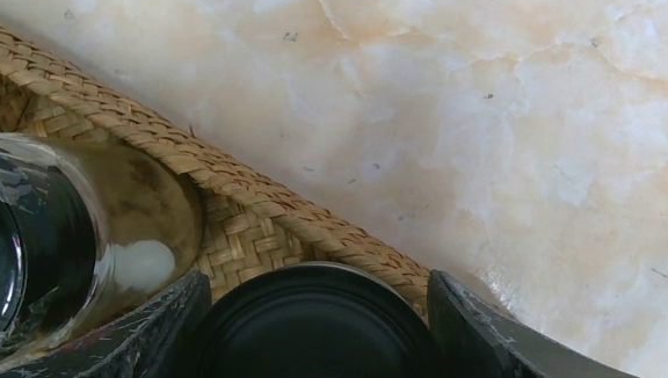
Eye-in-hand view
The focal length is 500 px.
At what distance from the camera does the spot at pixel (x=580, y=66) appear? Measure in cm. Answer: around 20.7 cm
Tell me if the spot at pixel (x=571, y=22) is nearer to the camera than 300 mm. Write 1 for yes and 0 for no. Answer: 1
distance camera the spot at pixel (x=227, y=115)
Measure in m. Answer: around 0.222 m
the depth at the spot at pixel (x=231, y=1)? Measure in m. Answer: around 0.220 m
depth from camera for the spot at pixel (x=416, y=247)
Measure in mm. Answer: around 216 mm
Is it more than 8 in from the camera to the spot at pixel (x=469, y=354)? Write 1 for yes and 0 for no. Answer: 0
